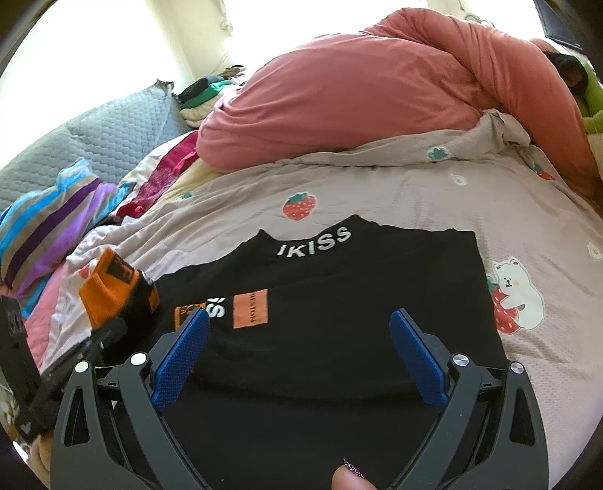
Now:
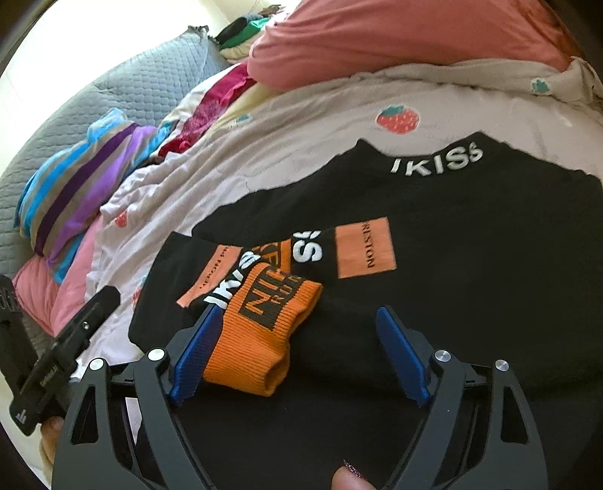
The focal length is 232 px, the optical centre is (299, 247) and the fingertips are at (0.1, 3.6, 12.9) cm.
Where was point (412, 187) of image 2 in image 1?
[291, 265]
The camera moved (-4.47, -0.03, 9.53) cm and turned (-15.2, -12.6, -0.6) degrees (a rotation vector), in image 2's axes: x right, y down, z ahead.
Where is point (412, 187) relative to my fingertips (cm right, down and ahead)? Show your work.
Same point in image 1: (291, 265)
Lens distortion: too large to triangulate
Estimated depth ≈ 17.0 cm
Right of the camera ≈ 9.3 cm
Down from the camera ≈ -5.0 cm
Offset = (right, down, depth) − fingertips = (9.3, -5.0, 17.0) − (0.1, 3.6, 12.9) = (9.2, -8.6, 4.1) cm
Between the fingers? no
